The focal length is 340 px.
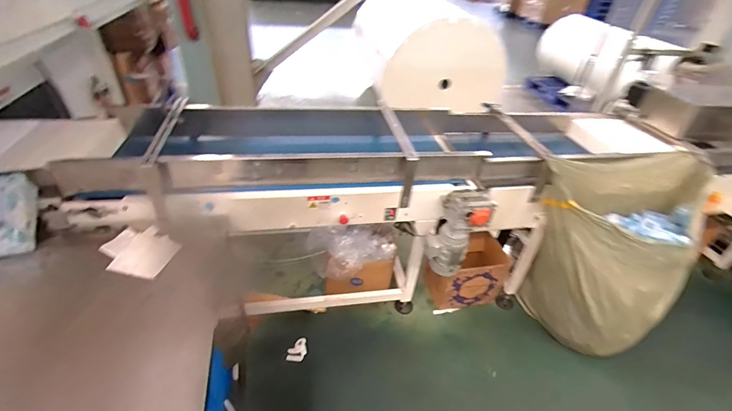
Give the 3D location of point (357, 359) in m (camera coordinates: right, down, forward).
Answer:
(-0.043, 0.802, 1.791)

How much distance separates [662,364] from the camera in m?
1.643

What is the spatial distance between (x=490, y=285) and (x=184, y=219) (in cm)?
153.2

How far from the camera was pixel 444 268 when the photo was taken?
4.931 ft

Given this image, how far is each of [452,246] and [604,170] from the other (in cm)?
79.5

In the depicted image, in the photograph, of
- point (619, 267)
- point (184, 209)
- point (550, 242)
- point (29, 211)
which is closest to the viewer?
point (29, 211)

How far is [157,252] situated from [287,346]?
84.3 centimetres

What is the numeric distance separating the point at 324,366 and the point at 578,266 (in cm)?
128.5

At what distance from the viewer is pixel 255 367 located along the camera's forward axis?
1.587 m

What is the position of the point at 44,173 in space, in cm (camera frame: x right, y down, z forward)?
(-99.7, -9.9, 107.0)

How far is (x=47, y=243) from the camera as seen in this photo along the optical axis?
1.136 metres

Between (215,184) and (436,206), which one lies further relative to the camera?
(436,206)

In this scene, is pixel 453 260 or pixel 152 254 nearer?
pixel 152 254

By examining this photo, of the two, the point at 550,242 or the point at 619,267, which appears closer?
the point at 619,267

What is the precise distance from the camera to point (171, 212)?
4.114 feet

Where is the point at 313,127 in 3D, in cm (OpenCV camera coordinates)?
(-26.6, -39.9, 175.0)

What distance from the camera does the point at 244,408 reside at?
4.999ft

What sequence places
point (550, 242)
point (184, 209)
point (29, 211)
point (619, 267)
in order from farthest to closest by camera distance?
point (550, 242), point (619, 267), point (184, 209), point (29, 211)

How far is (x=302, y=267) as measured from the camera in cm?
202.3

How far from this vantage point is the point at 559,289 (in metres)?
1.673

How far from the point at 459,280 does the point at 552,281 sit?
44.5cm

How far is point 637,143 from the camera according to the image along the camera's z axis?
6.000 feet

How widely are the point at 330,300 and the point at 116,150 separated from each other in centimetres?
122.2
